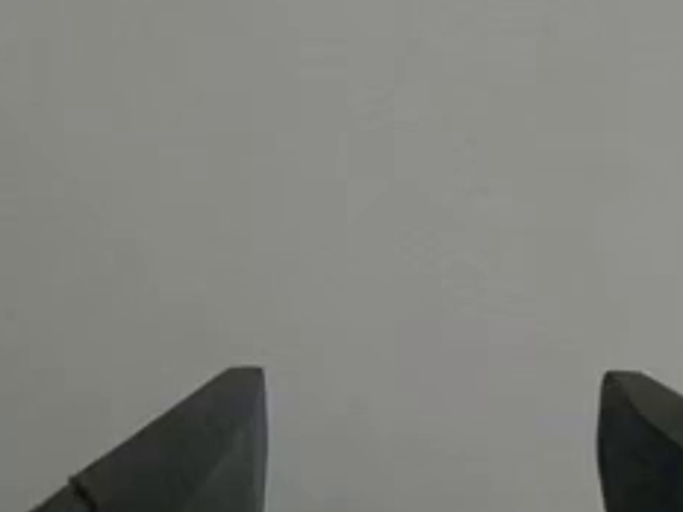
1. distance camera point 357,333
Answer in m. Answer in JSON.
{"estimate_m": 0.205}
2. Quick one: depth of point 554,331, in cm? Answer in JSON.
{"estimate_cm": 21.3}
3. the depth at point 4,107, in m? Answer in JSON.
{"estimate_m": 0.205}
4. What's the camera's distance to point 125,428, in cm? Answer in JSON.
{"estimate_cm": 19.2}
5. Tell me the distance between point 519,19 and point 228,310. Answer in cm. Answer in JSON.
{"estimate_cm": 10.1}
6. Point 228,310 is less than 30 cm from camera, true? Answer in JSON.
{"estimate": true}
